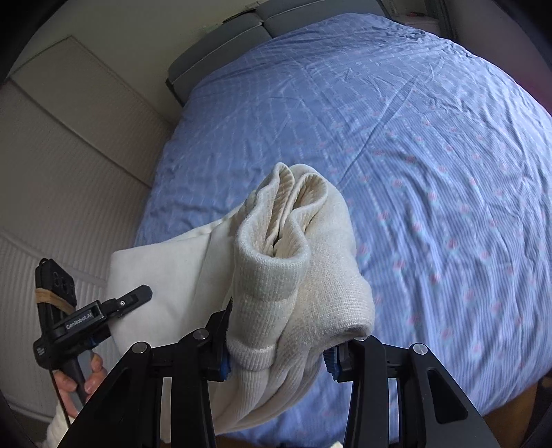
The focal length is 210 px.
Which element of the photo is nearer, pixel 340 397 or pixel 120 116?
pixel 340 397

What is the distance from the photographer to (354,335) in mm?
69

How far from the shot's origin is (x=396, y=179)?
328 millimetres

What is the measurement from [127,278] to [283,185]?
0.23 metres

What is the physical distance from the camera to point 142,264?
0.21m

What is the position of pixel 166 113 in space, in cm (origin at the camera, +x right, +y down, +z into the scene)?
(-119.8, -130.1, 174.2)

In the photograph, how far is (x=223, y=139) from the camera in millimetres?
685

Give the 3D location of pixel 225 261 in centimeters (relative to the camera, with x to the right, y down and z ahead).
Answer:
(-4.4, 2.0, 16.8)

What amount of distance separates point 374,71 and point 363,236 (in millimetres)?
572

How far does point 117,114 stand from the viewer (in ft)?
3.98

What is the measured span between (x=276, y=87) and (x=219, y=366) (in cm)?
87.6

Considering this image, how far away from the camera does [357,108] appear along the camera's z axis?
0.44 metres

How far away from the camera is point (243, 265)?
0.07 meters

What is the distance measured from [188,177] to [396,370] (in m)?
0.79

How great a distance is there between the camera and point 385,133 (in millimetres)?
376

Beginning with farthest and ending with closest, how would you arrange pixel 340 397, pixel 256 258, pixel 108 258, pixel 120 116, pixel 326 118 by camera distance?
pixel 120 116 → pixel 108 258 → pixel 326 118 → pixel 340 397 → pixel 256 258

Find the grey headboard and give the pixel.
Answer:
(221, 45)

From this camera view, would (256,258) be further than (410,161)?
No
